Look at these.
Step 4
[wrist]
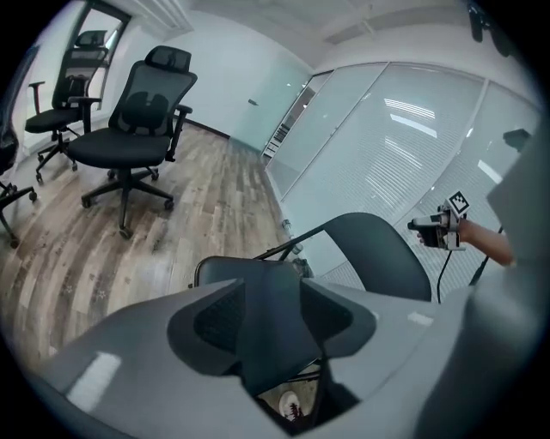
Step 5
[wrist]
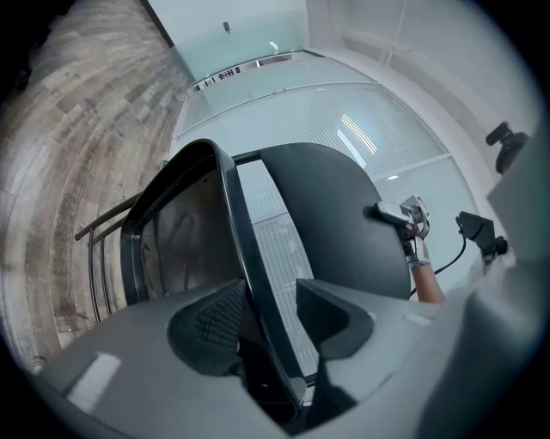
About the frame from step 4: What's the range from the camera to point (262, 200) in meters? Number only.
1.66
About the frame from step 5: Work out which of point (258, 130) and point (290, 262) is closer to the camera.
point (290, 262)
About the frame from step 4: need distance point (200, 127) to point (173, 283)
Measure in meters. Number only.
3.42
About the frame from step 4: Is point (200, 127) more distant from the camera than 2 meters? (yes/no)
Yes.
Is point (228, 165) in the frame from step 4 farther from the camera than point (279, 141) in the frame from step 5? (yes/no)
Yes.
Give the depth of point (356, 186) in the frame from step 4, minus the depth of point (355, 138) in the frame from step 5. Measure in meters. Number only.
0.29
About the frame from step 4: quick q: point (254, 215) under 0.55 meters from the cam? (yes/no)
No.
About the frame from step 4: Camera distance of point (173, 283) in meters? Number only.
0.55
